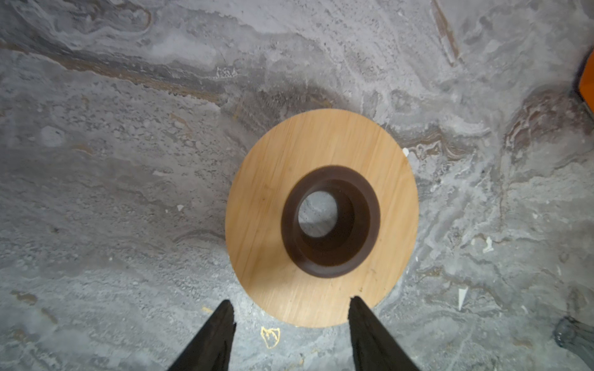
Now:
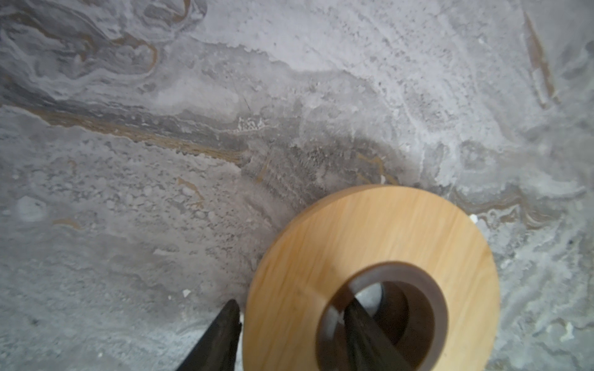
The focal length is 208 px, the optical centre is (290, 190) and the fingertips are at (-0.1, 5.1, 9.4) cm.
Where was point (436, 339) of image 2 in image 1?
[372, 227]
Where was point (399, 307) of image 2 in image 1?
[349, 214]
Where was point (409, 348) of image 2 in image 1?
[355, 240]
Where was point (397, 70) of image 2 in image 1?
[338, 34]
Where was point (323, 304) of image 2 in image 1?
[285, 196]
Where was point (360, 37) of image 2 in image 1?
[308, 8]
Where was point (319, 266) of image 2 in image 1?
[280, 167]
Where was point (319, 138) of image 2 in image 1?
[280, 85]
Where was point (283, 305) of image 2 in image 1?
[254, 196]
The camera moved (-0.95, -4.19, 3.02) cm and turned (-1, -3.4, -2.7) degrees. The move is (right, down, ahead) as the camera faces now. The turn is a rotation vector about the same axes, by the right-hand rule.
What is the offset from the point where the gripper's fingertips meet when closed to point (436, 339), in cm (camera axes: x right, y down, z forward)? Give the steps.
Same point in image 1: (372, 227)
Lens distortion: small
With the camera's turn undone = (372, 227) rotated by (1, 3.4, 2.7) degrees = (385, 228)
Parallax in y = 228 - 339 = -111 px
Pixels from centre = 228 - 190 = 38 px
Depth = (focal length * move down - pixels from centre * move ahead) / parallax = (208 * (-4.19) - 38 * 3.02) / (-111) = (-871.52 - 114.76) / (-111) = -986.28 / (-111) = 8.9 cm
Right of the camera ≈ 6.3 cm
Down from the camera ≈ 6.0 cm
From the fingertips = (right, down, depth) - fingertips = (6.3, 6.0, 8.9) - (-0.1, 5.1, 9.4) = (6.4, 0.9, -0.5) cm
Is that point where the fingertips would close? no
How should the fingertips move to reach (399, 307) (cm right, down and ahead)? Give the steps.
Same point in image 1: (349, 214)
Lens distortion: small
With the camera's turn undone = (349, 214) rotated by (1, 3.4, 2.7) degrees = (361, 214)
Parallax in y = 214 - 307 = -93 px
Pixels from centre = 214 - 190 = 24 px
Depth = (focal length * move down - pixels from centre * move ahead) / parallax = (208 * (-4.19) - 24 * 3.02) / (-93) = (-871.52 - 72.48) / (-93) = -944 / (-93) = 10.2 cm
Right of the camera ≈ 5.4 cm
Down from the camera ≈ 5.3 cm
From the fingertips = (right, down, depth) - fingertips = (5.4, 5.3, 10.2) - (-0.1, 5.1, 9.4) = (5.5, 0.2, 0.8) cm
Is that point where the fingertips would close? no
